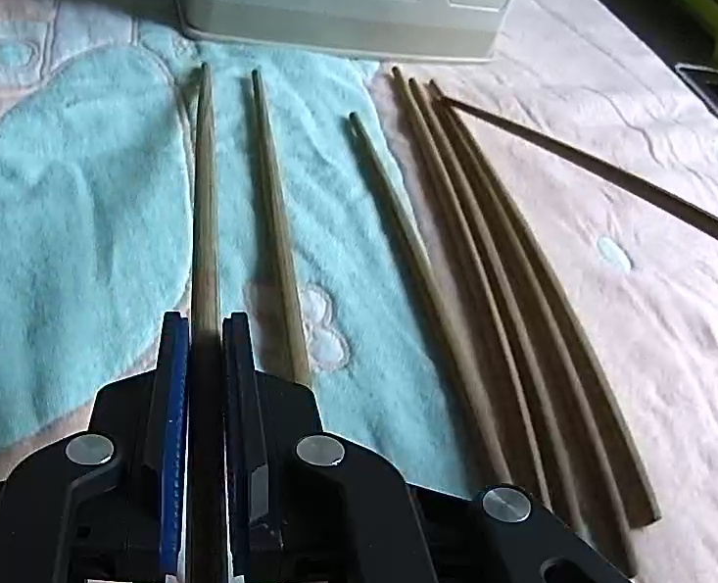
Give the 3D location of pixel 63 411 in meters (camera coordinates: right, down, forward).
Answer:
(-0.080, 0.036, 0.154)

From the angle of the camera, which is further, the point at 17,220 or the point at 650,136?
the point at 650,136

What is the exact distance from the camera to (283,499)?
3.17 inches

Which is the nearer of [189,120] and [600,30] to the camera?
[189,120]

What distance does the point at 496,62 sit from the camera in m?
0.359

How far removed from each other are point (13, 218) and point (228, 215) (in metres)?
0.078

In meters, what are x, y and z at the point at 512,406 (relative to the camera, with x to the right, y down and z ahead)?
(0.056, 0.042, 0.211)

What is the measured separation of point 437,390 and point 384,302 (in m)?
0.038

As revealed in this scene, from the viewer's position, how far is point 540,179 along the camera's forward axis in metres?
0.296

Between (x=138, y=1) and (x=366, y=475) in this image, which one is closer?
(x=366, y=475)

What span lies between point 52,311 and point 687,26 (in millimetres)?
824

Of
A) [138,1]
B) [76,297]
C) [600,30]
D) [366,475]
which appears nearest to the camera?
[366,475]

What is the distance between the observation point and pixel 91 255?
0.607 feet

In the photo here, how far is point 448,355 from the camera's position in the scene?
21.4cm

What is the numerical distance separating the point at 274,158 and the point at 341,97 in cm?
6.6

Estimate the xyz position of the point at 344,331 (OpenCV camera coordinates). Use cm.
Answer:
(-0.5, 1.4, 20.6)

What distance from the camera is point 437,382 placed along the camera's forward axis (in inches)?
8.11

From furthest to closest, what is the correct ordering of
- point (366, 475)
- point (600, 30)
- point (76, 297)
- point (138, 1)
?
point (600, 30), point (138, 1), point (76, 297), point (366, 475)

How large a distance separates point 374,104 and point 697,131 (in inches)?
11.47

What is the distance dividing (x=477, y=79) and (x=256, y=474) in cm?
30.6

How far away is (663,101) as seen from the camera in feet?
1.380

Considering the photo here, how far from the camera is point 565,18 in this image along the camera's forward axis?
0.456m

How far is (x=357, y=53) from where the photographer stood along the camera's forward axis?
307 mm
